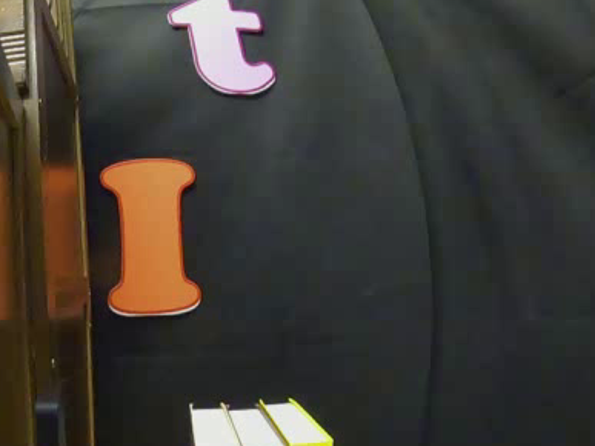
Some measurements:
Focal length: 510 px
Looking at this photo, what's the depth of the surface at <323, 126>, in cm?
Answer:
102.6 cm.
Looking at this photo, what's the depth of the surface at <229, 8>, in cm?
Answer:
103.6 cm.
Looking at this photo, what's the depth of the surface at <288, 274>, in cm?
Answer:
94.3 cm.
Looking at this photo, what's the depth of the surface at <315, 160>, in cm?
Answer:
100.4 cm.
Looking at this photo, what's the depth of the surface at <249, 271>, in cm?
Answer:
92.2 cm.
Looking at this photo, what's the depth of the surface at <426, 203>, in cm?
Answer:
106.2 cm.
